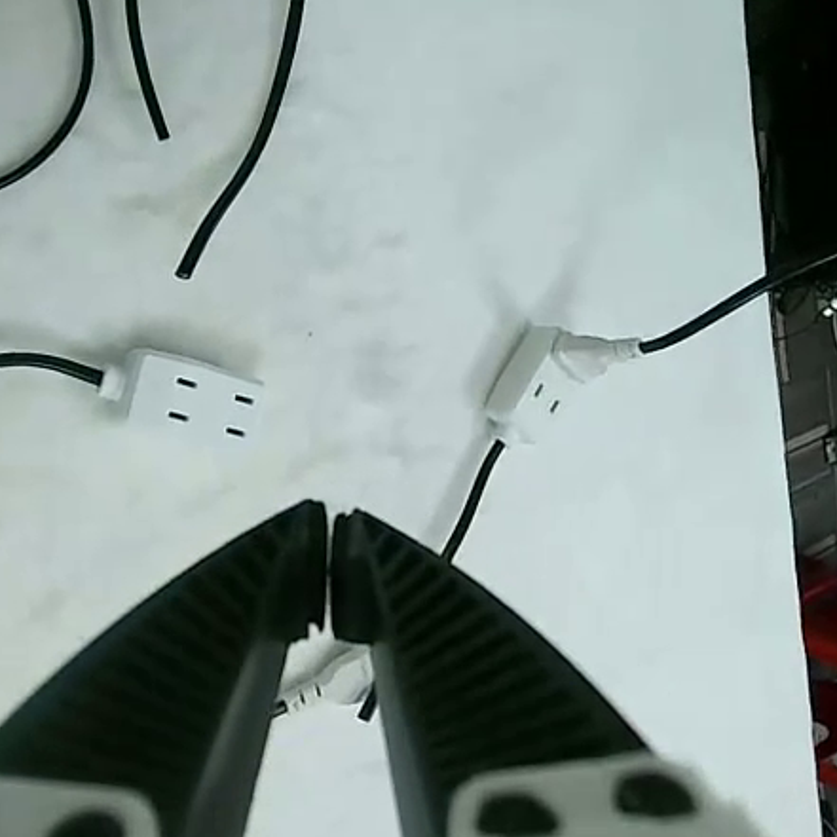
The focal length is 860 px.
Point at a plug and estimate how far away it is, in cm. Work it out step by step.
Location: (551, 361)
Edge pixels: (524, 336), (570, 392)
Span in the image = sqrt((570 - 524)**2 + (392 - 336)**2) = 72 px
True span ~ 3.0 cm
Distance = focal length * true span / span in the image = 860 * 3.0 / 72 = 35.8 cm
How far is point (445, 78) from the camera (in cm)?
34.7
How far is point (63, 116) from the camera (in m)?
0.281
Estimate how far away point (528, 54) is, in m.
0.365
